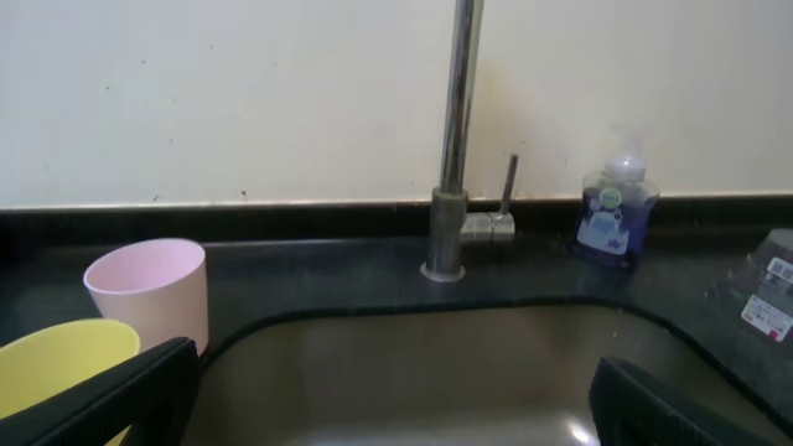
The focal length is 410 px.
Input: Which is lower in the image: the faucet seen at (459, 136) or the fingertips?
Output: The fingertips.
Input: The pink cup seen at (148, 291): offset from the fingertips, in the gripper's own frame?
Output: Left: 167 millimeters, down: 89 millimeters and forward: 144 millimeters.
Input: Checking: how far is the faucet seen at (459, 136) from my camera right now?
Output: 383 millimeters.
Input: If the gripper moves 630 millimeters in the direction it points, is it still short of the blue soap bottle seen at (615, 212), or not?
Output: Nope.
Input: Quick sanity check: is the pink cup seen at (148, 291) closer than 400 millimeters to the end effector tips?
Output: Yep.
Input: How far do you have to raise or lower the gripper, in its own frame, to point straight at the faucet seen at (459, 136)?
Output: Down: 30 millimeters.
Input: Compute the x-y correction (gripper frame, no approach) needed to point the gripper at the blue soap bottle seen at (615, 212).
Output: Right: 242 millimeters and down: 125 millimeters.
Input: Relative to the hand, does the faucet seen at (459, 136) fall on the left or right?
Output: Right.
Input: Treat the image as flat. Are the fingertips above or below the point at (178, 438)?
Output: Above.
